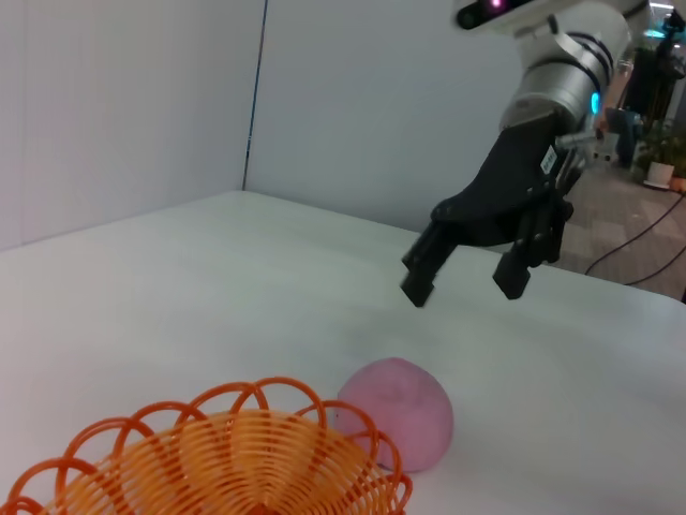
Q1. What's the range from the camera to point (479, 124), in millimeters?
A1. Approximately 787 mm.

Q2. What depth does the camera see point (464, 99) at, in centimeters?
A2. Looks like 78.4 cm.

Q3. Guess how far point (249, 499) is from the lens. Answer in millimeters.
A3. Depth: 277 mm.

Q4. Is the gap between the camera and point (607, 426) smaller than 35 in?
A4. yes

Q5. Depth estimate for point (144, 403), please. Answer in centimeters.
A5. About 35.9 cm.

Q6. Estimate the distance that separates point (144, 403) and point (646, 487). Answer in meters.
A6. About 0.278 m apart.

